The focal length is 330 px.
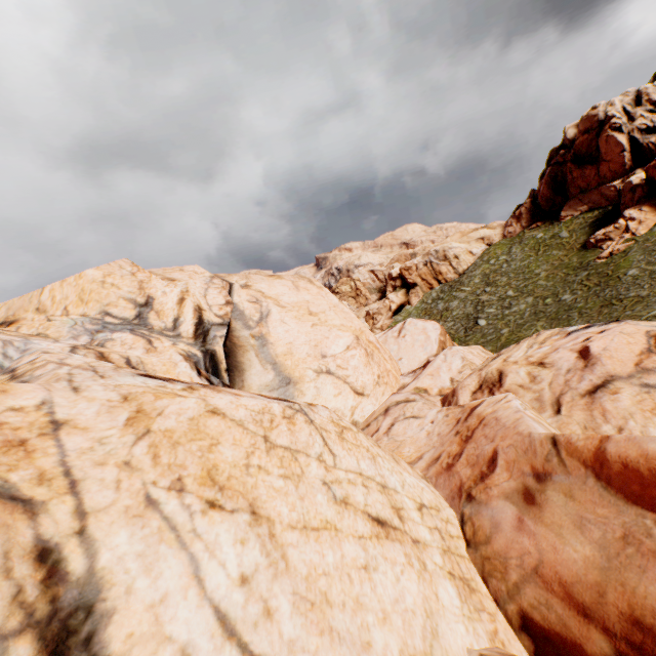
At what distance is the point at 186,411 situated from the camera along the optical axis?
5.16 meters

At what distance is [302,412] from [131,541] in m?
4.27

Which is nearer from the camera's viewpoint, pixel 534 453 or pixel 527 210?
pixel 534 453

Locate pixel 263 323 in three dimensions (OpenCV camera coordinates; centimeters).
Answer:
(-267, -19, 1366)

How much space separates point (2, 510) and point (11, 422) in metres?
1.29

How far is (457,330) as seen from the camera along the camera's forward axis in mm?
39938

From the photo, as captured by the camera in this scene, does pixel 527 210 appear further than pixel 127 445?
Yes

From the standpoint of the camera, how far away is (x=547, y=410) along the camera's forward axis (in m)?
8.31

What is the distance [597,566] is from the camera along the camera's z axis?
15.0 ft

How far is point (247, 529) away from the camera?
13.4ft

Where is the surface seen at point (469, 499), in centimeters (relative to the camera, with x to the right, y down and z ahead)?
(297, 359, 686)

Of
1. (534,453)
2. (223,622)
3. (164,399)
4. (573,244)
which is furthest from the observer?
(573,244)

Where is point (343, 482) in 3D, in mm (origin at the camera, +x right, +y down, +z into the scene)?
(287, 2791, 5934)

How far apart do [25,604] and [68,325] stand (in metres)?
7.44

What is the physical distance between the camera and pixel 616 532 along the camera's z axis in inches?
179

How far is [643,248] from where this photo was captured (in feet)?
95.6

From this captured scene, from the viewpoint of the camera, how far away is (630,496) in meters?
4.64

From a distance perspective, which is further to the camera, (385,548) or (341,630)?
(385,548)

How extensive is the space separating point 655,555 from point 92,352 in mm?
9788

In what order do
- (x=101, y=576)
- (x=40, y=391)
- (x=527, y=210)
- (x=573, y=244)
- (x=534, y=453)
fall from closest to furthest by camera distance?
1. (x=101, y=576)
2. (x=40, y=391)
3. (x=534, y=453)
4. (x=573, y=244)
5. (x=527, y=210)

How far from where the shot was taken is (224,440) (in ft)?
16.9

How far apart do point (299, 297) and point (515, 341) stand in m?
24.3

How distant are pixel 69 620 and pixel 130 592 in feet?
1.44
